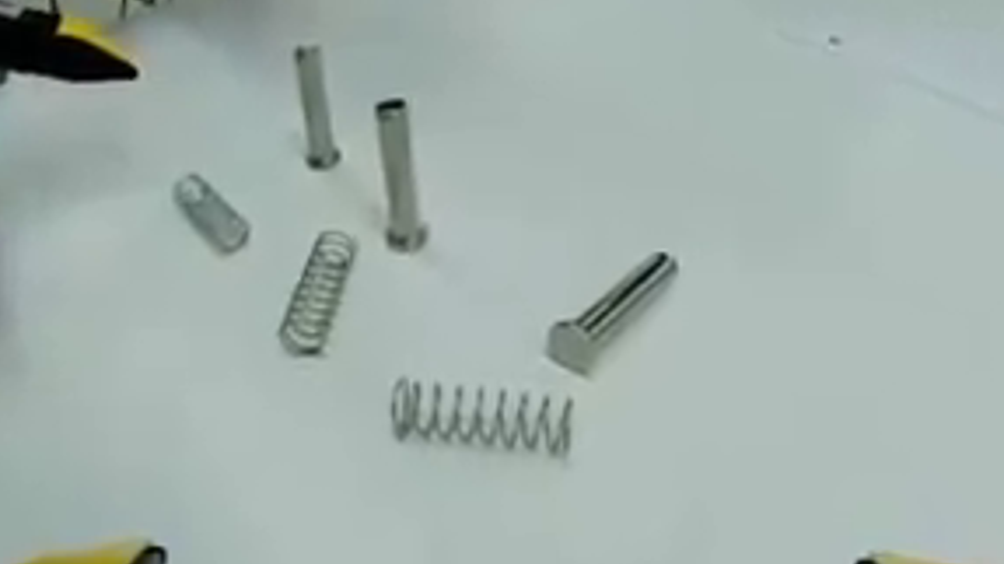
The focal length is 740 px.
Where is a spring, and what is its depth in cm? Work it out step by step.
Pixel: (484, 418)
Edges: (395, 405), (571, 429)
Size in pixels = √((571 - 395)² + (429 - 405)²) = 178 px
Real size ≈ 5.3 cm
Depth = focal length × real size / size in pixels = 740 × 5.3 / 178 = 22.0 cm
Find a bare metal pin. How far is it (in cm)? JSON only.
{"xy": [578, 341], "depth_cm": 22.3}
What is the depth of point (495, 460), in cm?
20.1
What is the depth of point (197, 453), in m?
0.203
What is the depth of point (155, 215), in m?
0.313
